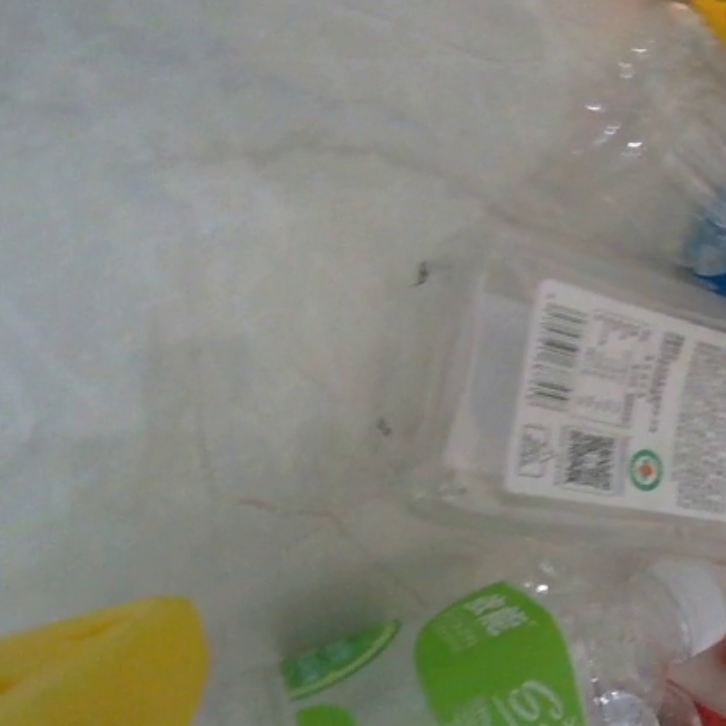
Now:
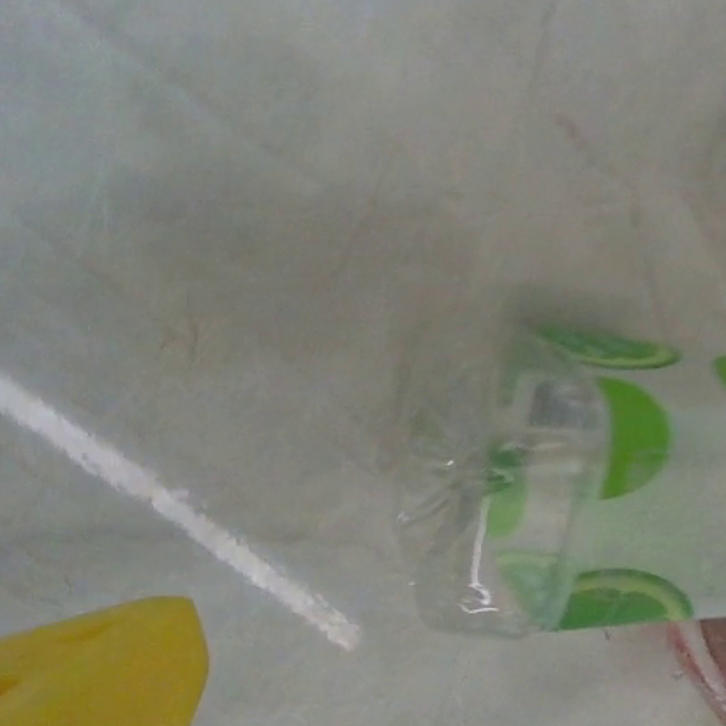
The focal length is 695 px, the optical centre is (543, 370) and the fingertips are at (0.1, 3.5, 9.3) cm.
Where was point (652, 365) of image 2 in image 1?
[361, 664]
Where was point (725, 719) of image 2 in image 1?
out of view
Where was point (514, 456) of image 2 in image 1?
out of view
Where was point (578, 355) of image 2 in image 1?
[293, 690]
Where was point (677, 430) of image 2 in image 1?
out of view
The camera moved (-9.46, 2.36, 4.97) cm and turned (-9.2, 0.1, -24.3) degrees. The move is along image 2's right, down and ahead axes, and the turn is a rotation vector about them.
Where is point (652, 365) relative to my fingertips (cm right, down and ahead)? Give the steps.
Match in image 1: (361, 664)
Lens distortion: small
Corrected for the turn = (361, 664) rotated by (9.2, -0.1, 24.3) degrees = (290, 448)
Parallax in x = 290 - 652 = -362 px
Pixels from centre = 290 - 543 = -253 px
Depth = (focal length · move right - pixels from centre · move ahead) / parallax = (695 · (-9.46) - (-253) · 4.97) / (-362) = (-6574.7 - (-1257.41)) / (-362) = -5317.29 / (-362) = 14.7 cm
Right of the camera = (x - centre x) · depth / focal length = (652 - 543) · 14.7 / 695 = 2.3 cm
Down from the camera = (y - centre y) · depth / focal length = (365 - 370) · 14.7 / 695 = -0.1 cm
Offset = (right, down, depth) - fingertips = (2.3, -0.1, 14.7) - (0.1, 3.5, 9.3) = (2.2, -3.6, 5.4) cm
Would the fingertips close on that exact spot? no
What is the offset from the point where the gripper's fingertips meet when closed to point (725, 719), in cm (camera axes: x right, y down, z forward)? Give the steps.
Match in image 1: out of view, so can't triangulate
Depth by eye ≈ 18.3 cm
Right of the camera = (x - centre x) · depth / focal length = (725 - 543) · 18.3 / 695 = 4.8 cm
Down from the camera = (y - centre y) · depth / focal length = (719 - 370) · 18.3 / 695 = 9.2 cm
Offset = (right, down, depth) - fingertips = (4.8, 9.2, 18.3) - (0.1, 3.5, 9.3) = (4.7, 5.7, 9.0) cm
Would the fingertips close on that exact spot? no
